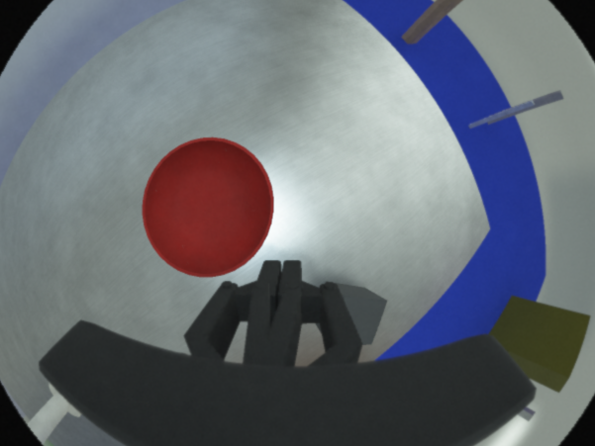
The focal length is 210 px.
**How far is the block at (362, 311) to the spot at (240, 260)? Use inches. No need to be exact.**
4 inches

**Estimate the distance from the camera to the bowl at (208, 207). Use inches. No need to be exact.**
7 inches

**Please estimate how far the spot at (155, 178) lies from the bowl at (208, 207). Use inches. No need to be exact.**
2 inches

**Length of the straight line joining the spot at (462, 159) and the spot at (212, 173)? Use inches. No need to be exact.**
14 inches

